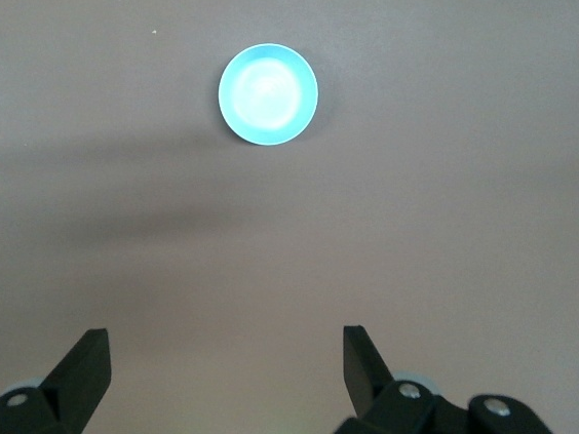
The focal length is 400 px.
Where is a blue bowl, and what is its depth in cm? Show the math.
Location: (267, 87)
Endpoints: (268, 43), (268, 145)
Apparent size = 145 - 43 = 102 px
Physical size ~ 12.4 cm
Distance from the camera = focal length * physical size / apparent size = 400 * 12.4 / 102 = 48.6 cm
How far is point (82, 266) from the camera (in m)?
0.564
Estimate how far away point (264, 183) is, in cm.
54.5
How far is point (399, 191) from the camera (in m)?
0.554
